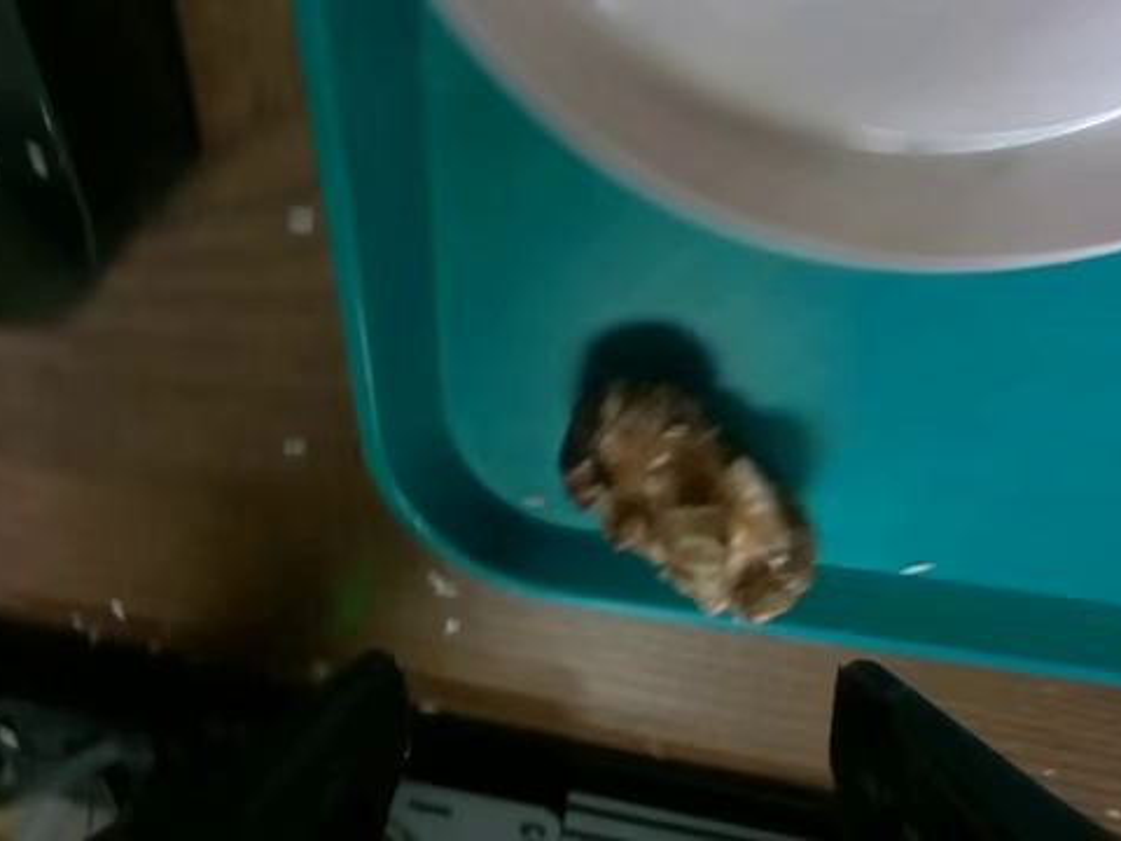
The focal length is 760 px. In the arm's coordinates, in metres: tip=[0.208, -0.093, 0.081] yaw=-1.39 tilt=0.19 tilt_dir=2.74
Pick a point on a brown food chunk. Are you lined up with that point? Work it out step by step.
Brown food chunk: pixel (690, 505)
Where the gripper would land: (662, 349)
Offset right in the picture: about 0.008 m
Offset up in the picture: about -0.028 m
Picture right, in the arm's axes = (cos(yaw), sin(yaw)) = (cos(-1.39), sin(-1.39)) = (0.180, -0.984)
Picture up, in the arm's axes = (-sin(yaw), cos(yaw)) = (0.984, 0.180)
Move = offset right * picture right + offset up * picture up = 0.008 * (0.180, -0.984) + (-0.028) * (0.984, 0.180) = (-0.026, -0.013) m
Target = tip + move = (0.208, -0.093) + (-0.026, -0.013) = (0.182, -0.106) m
Length of the move = sqrt((-0.026)^2 + (-0.013)^2) = 0.029 m
Lined up (within 0.02 m)? 0.029 >= 0.02, so no
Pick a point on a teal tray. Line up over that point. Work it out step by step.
Teal tray: pixel (1047, 428)
Where the gripper would land: (662, 349)
Offset right in the picture: about 0.085 m
Offset up in the picture: about -0.013 m
Picture right, in the arm's axes = (cos(yaw), sin(yaw)) = (cos(-1.39), sin(-1.39)) = (0.180, -0.984)
Picture up, in the arm's axes = (-sin(yaw), cos(yaw)) = (0.984, 0.180)
Move = offset right * picture right + offset up * picture up = 0.085 * (0.180, -0.984) + (-0.013) * (0.984, 0.180) = (0.003, -0.086) m
Target = tip + move = (0.208, -0.093) + (0.003, -0.086) = (0.211, -0.179) m
Length of the move = sqrt(0.003^2 + (-0.086)^2) = 0.086 m
Already lined up (within 0.02 m)? 0.086 >= 0.02, so no
